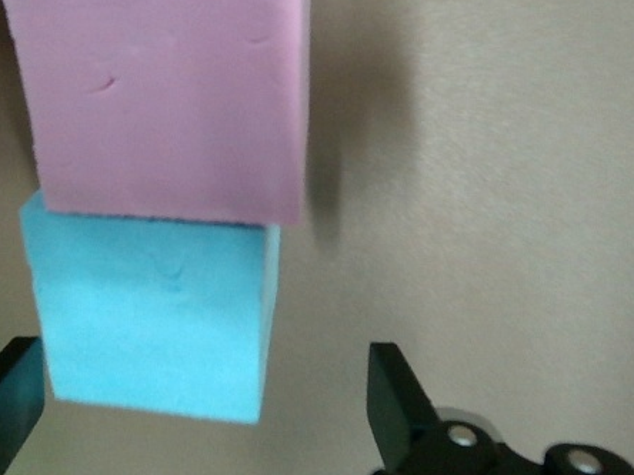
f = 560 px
To move the pink block @ <154, 64> farther from the middle of the picture, which way would it have to go, right or left?
left
Turning the picture 90 degrees anticlockwise into portrait, which half would hold the blue block @ <154, 313>, the bottom or top?
bottom
If the image were rotated by four quarter turns, would the pink block @ <154, 64> sit on the right or left?
left
